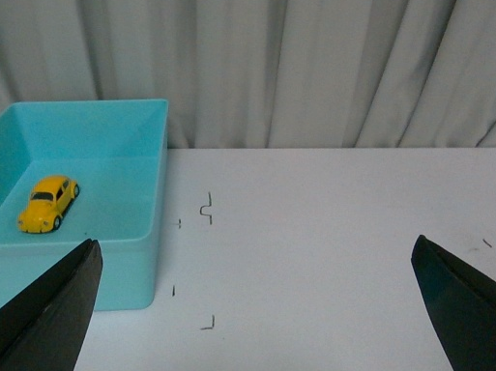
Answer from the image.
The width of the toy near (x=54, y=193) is 47 mm.
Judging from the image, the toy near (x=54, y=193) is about 78 mm long.
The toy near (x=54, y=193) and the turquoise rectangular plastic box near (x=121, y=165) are 152 mm apart.
